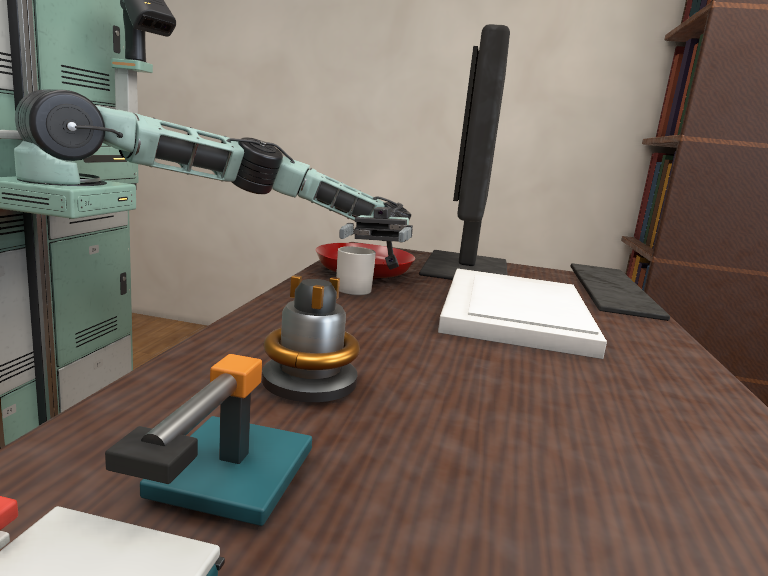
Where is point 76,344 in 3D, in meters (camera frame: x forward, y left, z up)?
(1.292, 0.740, -0.136)

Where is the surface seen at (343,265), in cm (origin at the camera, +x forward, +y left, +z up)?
(119.1, 9.0, 5.0)

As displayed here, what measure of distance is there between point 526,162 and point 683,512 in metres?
2.100

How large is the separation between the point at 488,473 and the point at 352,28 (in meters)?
2.364

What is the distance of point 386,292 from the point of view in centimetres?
125.7

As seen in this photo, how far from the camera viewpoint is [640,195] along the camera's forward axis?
239.8 centimetres

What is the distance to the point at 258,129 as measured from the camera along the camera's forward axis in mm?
2677

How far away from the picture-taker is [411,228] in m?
1.125

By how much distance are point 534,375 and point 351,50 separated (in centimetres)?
209.3

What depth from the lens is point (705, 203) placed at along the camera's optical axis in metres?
1.884

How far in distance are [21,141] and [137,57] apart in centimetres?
36.3

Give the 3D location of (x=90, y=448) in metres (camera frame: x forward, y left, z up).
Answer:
(0.559, 0.305, -0.167)

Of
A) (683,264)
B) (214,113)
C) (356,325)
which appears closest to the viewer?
(356,325)

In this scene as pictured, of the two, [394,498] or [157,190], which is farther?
[157,190]

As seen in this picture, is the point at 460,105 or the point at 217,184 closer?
the point at 460,105

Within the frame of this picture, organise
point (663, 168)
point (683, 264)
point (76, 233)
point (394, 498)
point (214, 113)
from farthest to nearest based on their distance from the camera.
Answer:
point (214, 113)
point (663, 168)
point (683, 264)
point (76, 233)
point (394, 498)

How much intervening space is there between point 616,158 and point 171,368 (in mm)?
2209

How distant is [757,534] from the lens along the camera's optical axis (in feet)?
1.741

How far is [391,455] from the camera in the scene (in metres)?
0.602

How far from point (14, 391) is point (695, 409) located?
129.0 centimetres

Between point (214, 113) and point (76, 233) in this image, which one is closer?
point (76, 233)

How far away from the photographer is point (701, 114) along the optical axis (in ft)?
5.977

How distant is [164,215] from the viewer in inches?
113.91
